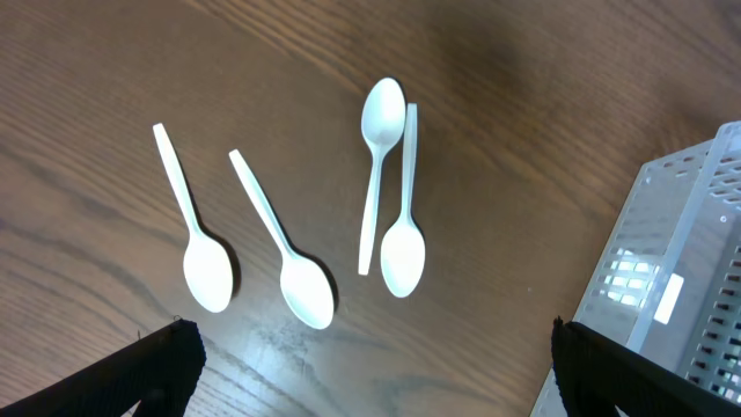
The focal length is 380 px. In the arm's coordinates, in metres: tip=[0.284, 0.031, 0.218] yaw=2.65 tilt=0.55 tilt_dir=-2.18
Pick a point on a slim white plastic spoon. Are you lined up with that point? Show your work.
Slim white plastic spoon: at (402, 244)
Where the gripper would land: (351, 273)
Error right in the picture ≈ 0.042 m
Error up in the picture ≈ 0.025 m
Picture right, in the arm's axes = (cos(yaw), sin(yaw)) = (cos(2.65), sin(2.65)) = (-0.882, 0.472)
Picture up, in the arm's axes = (-sin(yaw), cos(yaw)) = (-0.472, -0.882)
Move = error right * picture right + error up * picture up = 0.042 * (-0.882, 0.472) + 0.025 * (-0.472, -0.882) = (-0.049, -0.002) m
Target = tip + move = (0.284, 0.031) + (-0.049, -0.002) = (0.235, 0.029) m
Distance to move = sqrt((-0.049)^2 + (-0.002)^2) = 0.049 m
Lined up (within 0.02 m)? 0.049 >= 0.02, so no
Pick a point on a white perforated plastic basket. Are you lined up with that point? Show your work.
White perforated plastic basket: at (652, 294)
Where the gripper would land: (351, 273)
Error right in the picture ≈ 0.199 m
Error up in the picture ≈ -0.007 m
Picture right, in the arm's axes = (cos(yaw), sin(yaw)) = (cos(2.65), sin(2.65)) = (-0.882, 0.472)
Picture up, in the arm's axes = (-sin(yaw), cos(yaw)) = (-0.472, -0.882)
Move = error right * picture right + error up * picture up = 0.199 * (-0.882, 0.472) + (-0.007) * (-0.472, -0.882) = (-0.172, 0.100) m
Target = tip + move = (0.284, 0.031) + (-0.172, 0.100) = (0.112, 0.131) m
Distance to move = sqrt((-0.172)^2 + 0.100^2) = 0.199 m
Lined up (within 0.02 m)? 0.199 >= 0.02, so no
